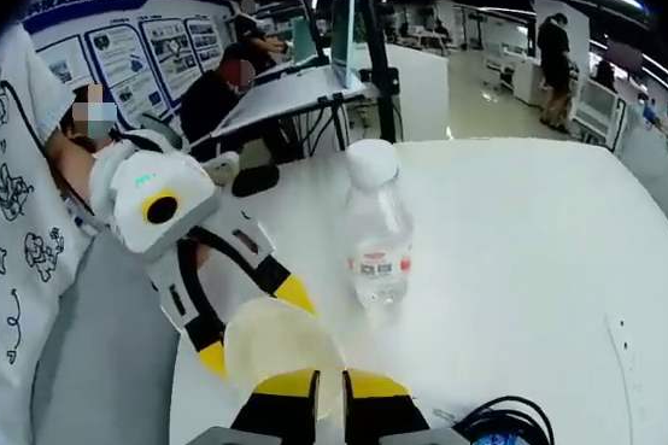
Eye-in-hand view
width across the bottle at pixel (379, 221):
49 millimeters.
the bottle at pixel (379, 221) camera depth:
170 millimeters.
